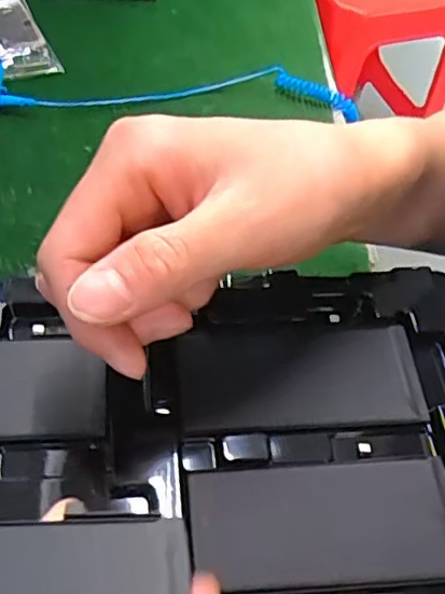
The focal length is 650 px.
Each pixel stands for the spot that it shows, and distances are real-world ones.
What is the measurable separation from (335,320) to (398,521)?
8.7 cm

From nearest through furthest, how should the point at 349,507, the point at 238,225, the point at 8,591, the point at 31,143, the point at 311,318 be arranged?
the point at 8,591
the point at 238,225
the point at 349,507
the point at 311,318
the point at 31,143

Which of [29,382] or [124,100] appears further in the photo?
[124,100]

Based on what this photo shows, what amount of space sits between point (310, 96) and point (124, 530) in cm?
39.0

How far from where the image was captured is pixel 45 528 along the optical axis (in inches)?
6.46

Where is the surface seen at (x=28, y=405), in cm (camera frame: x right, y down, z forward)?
(-7.7, 4.3, 25.2)

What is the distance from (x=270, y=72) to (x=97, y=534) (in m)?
0.39

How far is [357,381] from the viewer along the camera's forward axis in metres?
0.28

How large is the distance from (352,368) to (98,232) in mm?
136

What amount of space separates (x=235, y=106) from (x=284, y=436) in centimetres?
30.4

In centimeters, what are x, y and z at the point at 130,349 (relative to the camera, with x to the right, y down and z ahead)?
(-2.8, 1.6, 19.5)

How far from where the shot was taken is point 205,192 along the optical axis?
19.9cm

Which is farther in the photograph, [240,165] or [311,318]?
[311,318]

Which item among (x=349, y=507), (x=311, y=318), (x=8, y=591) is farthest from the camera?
(x=311, y=318)

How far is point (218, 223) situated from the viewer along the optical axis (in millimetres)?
189

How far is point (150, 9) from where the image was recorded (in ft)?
1.70

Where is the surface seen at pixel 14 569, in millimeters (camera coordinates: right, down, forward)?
(-50, 66, 155)

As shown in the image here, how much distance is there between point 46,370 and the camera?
0.26 meters

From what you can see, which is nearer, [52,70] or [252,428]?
[252,428]

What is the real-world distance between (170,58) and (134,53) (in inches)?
1.14

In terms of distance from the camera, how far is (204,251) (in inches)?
7.33

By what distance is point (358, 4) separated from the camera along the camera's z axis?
3.615 ft

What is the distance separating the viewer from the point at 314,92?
475 millimetres
